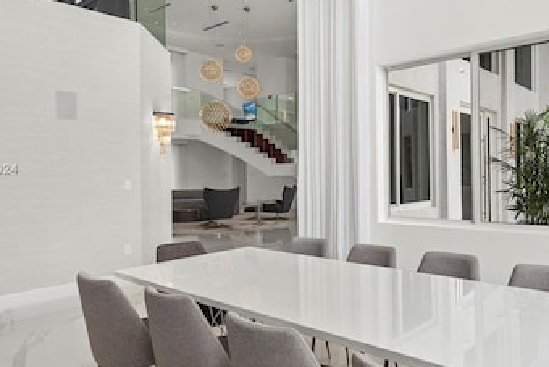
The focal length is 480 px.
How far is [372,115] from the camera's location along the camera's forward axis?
184 inches

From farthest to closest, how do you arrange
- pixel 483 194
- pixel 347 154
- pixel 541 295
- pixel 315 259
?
pixel 347 154 → pixel 483 194 → pixel 315 259 → pixel 541 295

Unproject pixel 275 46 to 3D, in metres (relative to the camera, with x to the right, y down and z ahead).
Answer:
(0.09, -4.27, 15.01)

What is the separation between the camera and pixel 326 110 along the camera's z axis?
497 cm

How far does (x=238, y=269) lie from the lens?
3.06 metres

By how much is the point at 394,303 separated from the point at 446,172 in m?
2.65

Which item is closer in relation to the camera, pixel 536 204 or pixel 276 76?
pixel 536 204

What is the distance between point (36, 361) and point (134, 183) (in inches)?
119

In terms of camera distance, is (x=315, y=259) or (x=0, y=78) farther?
(x=0, y=78)

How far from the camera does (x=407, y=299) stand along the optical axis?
86.0 inches

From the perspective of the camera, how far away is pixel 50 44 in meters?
5.85

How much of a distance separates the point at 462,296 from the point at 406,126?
2.91m

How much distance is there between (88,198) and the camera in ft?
20.2

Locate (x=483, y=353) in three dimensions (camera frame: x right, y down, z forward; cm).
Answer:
(67, 54, 150)

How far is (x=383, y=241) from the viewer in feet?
15.0

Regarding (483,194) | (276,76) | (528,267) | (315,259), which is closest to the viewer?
(528,267)

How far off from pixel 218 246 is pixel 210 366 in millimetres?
6789

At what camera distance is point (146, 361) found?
252 centimetres

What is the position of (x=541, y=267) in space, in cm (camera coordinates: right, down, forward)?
(149, 47, 256)

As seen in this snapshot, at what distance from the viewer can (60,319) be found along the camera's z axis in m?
4.98

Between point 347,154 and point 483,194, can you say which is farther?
point 347,154

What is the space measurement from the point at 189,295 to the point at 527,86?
307 centimetres

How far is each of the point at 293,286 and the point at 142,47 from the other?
5313mm
